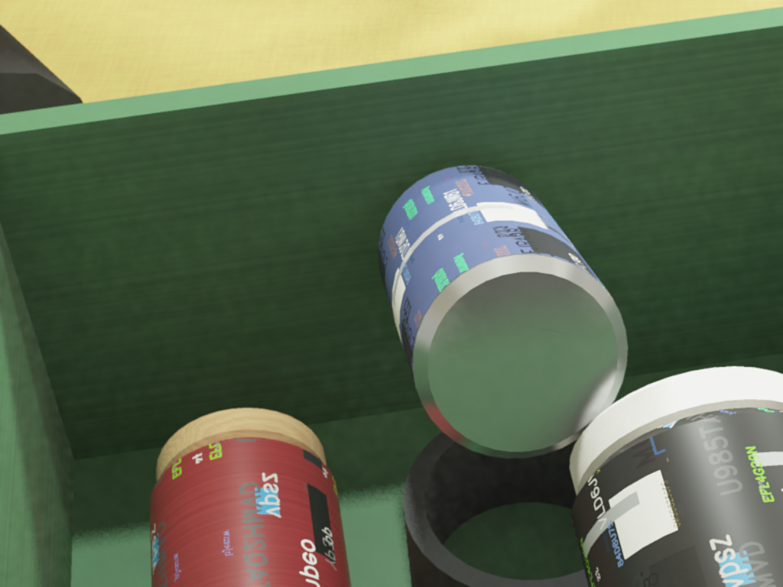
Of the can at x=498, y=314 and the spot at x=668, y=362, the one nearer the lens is the can at x=498, y=314.
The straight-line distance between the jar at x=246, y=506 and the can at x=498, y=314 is 5.1 inches.
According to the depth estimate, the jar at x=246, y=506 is 20.9 inches from the camera.
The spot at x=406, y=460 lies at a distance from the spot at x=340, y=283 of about 3.3 inches.
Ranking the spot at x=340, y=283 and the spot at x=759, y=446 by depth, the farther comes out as the spot at x=340, y=283.
